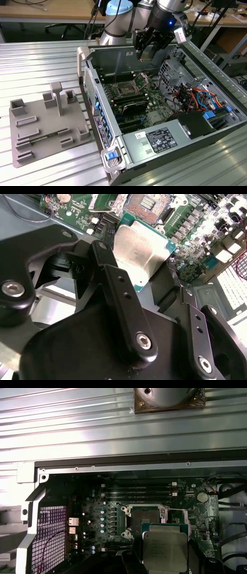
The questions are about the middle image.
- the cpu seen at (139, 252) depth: 15.0 cm.
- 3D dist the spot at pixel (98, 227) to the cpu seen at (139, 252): 17.3 cm.
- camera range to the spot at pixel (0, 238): 25.3 cm.
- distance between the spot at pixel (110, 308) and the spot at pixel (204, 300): 25.7 cm.
